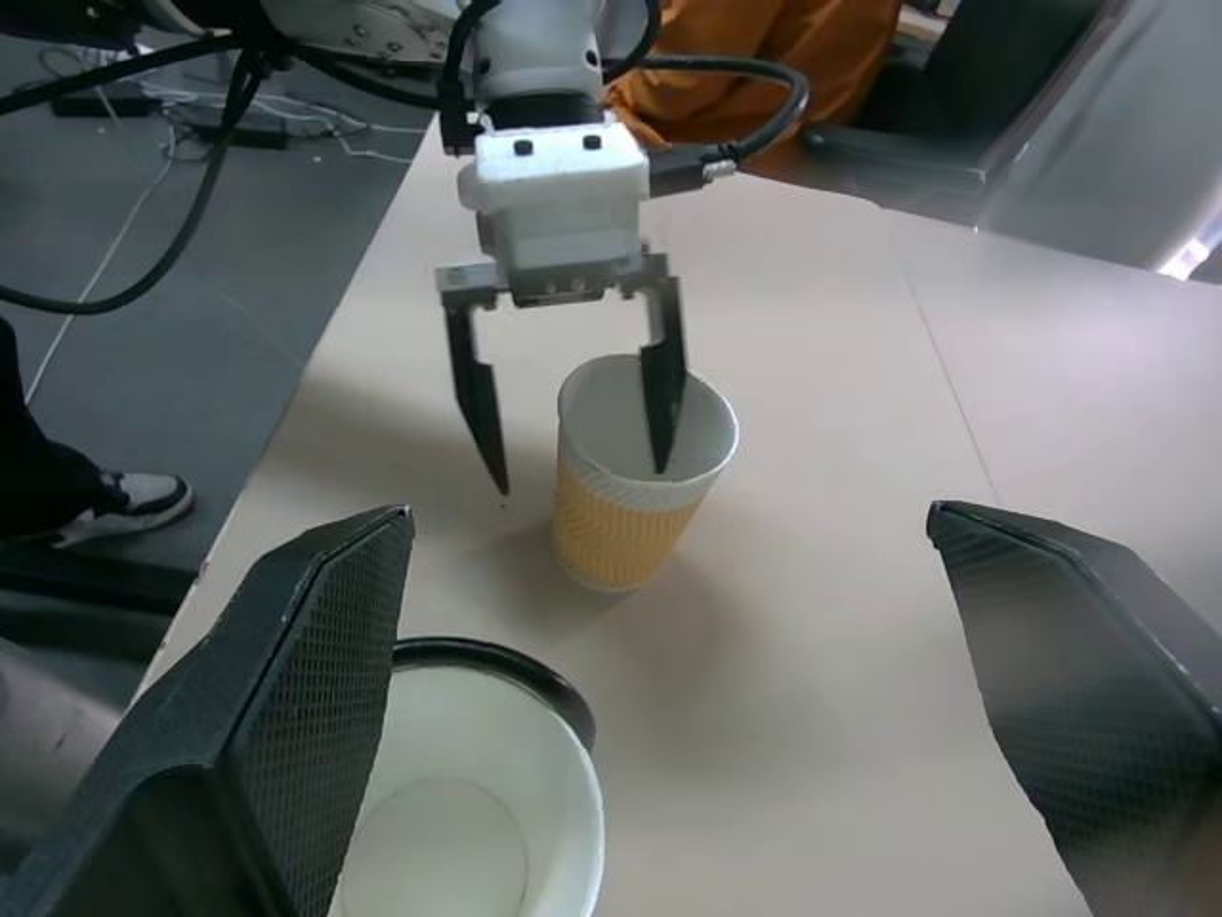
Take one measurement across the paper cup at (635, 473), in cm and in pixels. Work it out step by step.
Actual size ≈ 6.0 cm
Opposite edges: (558, 470), (714, 478)
Size in pixels = sqrt((714 - 558)^2 + (478 - 470)^2) = 156 px
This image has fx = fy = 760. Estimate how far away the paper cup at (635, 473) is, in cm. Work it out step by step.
Distance = focal length * actual size / size in pixels = 760 * 6.0 / 156 = 29.2 cm
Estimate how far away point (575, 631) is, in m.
0.317
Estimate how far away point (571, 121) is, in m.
0.247
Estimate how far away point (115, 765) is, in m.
0.057
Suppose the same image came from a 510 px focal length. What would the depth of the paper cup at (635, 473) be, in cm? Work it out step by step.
Distance = focal length * actual size / size in pixels = 510 * 6.0 / 156 = 19.6 cm
